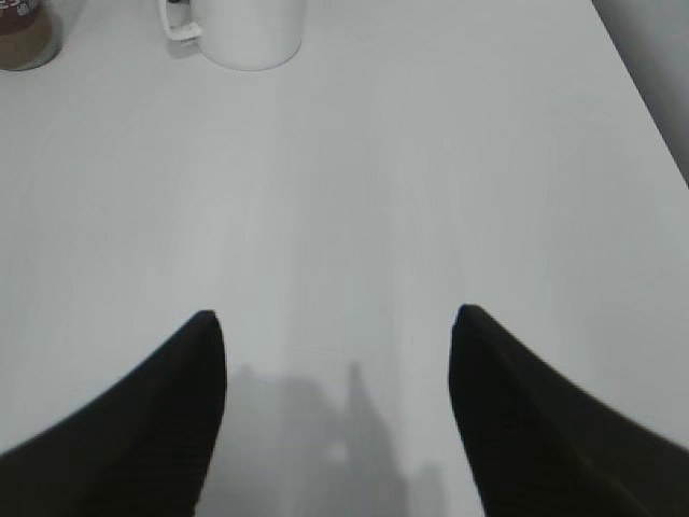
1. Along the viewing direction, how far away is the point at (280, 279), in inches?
about 12.4 in
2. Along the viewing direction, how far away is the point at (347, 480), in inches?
about 10.1 in
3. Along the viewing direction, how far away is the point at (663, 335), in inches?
about 12.4 in
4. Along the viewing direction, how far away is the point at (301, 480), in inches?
about 10.1 in
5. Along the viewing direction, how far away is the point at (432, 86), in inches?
about 16.6 in
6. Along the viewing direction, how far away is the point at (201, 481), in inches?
about 4.1 in
